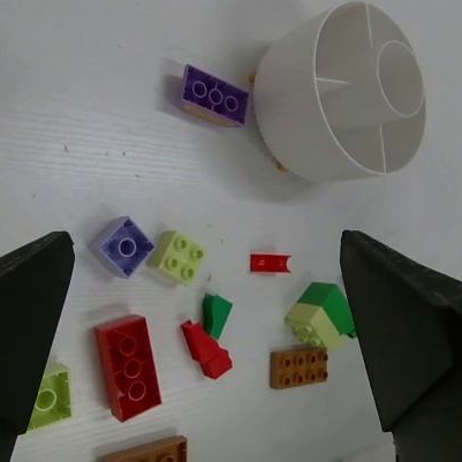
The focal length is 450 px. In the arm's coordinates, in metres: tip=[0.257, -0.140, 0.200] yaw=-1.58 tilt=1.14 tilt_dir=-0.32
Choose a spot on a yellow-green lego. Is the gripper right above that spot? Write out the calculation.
Yellow-green lego: at (178, 255)
Spot straight below the gripper: (54, 252)
Offset right in the image ≈ 0.086 m
Offset up in the image ≈ -0.001 m
Image right, in the arm's axes = (cos(yaw), sin(yaw)) = (cos(-1.58), sin(-1.58)) = (-0.009, -1.000)
Image up, in the arm's axes = (-sin(yaw), cos(yaw)) = (1.000, -0.009)
Move = offset right · image right + offset up · image up = 0.086 · (-0.009, -1.000) + (-0.001) · (1.000, -0.009) = (-0.002, -0.086) m
Target = tip + move = (0.257, -0.140) + (-0.002, -0.086) = (0.255, -0.226) m
Length of the move = √((-0.002)² + (-0.086)²) = 0.086 m
Lined up (within 0.02 m)? 0.086 ≥ 0.02, so no
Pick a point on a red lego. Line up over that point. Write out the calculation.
Red lego: at (123, 346)
Spot straight below the gripper: (54, 252)
Offset right in the image ≈ 0.047 m
Offset up in the image ≈ -0.065 m
Image right, in the arm's axes = (cos(yaw), sin(yaw)) = (cos(-1.58), sin(-1.58)) = (-0.009, -1.000)
Image up, in the arm's axes = (-sin(yaw), cos(yaw)) = (1.000, -0.009)
Move = offset right · image right + offset up · image up = 0.047 · (-0.009, -1.000) + (-0.065) · (1.000, -0.009) = (-0.065, -0.046) m
Target = tip + move = (0.257, -0.140) + (-0.065, -0.046) = (0.192, -0.186) m
Length of the move = √((-0.065)² + (-0.046)²) = 0.080 m
Lined up before moving (within 0.02 m)? 0.080 ≥ 0.02, so no
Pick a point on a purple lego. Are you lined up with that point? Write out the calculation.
Purple lego: at (121, 245)
Spot straight below the gripper: (54, 252)
Offset right in the image ≈ 0.045 m
Offset up in the image ≈ 0.005 m
Image right, in the arm's axes = (cos(yaw), sin(yaw)) = (cos(-1.58), sin(-1.58)) = (-0.009, -1.000)
Image up, in the arm's axes = (-sin(yaw), cos(yaw)) = (1.000, -0.009)
Move = offset right · image right + offset up · image up = 0.045 · (-0.009, -1.000) + 0.005 · (1.000, -0.009) = (0.005, -0.045) m
Target = tip + move = (0.257, -0.140) + (0.005, -0.045) = (0.262, -0.185) m
Length of the move = √(0.005² + (-0.045)²) = 0.045 m
Lined up (within 0.02 m)? 0.045 ≥ 0.02, so no
